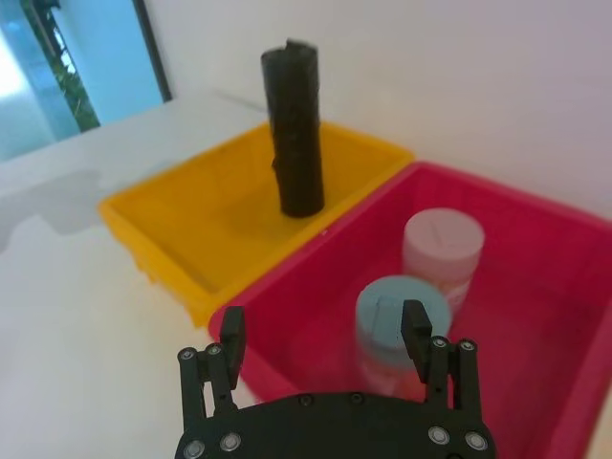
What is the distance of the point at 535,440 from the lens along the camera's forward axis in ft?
0.733

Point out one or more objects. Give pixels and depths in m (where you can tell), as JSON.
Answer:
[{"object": "garbage bag", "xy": [295, 134], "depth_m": 0.339}, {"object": "pale pink jar", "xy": [442, 244], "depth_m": 0.241}, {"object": "blue-capped jar", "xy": [397, 310]}]

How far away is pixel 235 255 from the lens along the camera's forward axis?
36.5 cm

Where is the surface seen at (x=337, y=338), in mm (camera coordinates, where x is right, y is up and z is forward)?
(23, -84, 288)

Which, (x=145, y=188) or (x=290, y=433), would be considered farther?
(x=145, y=188)

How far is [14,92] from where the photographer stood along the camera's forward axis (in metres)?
1.731

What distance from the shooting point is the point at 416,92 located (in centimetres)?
43.1

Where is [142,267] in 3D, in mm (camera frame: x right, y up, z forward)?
(-156, -37, 360)

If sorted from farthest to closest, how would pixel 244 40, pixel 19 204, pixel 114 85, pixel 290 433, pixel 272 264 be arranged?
pixel 114 85
pixel 244 40
pixel 19 204
pixel 272 264
pixel 290 433

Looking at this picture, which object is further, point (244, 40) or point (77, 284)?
point (244, 40)

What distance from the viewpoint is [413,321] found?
0.157m

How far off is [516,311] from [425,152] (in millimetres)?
234

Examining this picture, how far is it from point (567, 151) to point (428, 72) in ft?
0.524

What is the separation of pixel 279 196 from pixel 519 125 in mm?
252

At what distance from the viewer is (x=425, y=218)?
261 mm

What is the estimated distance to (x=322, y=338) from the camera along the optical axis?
289 millimetres

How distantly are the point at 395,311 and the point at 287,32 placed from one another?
0.454m

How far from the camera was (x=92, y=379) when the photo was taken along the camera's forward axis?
27.9 cm
